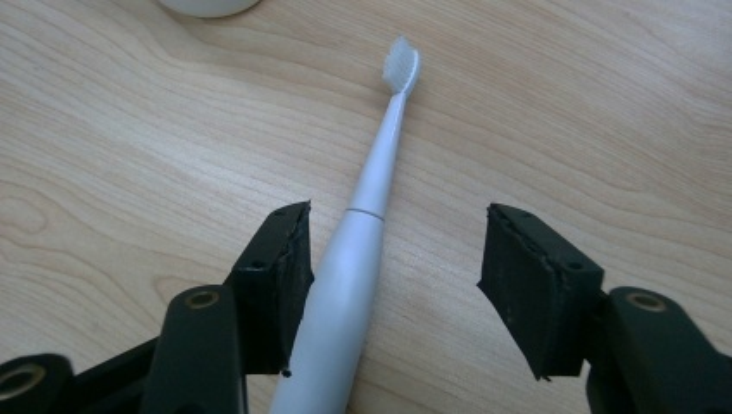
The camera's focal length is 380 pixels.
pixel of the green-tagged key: Not in view
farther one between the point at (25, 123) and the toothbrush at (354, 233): point at (25, 123)
